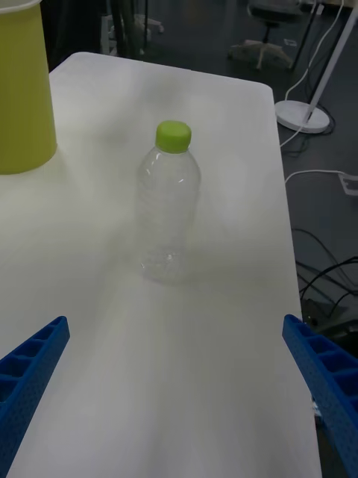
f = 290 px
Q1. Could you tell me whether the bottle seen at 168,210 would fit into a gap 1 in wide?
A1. nope

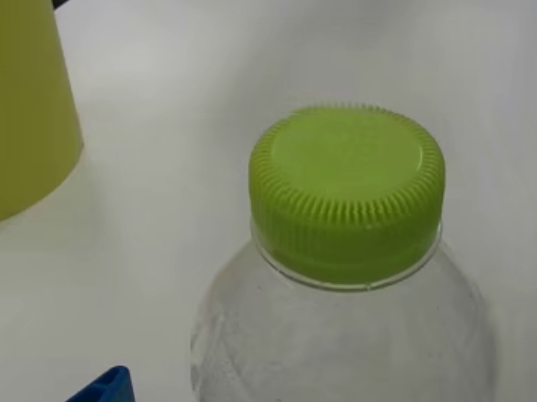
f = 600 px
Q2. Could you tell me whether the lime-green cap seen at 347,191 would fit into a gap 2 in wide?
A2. yep

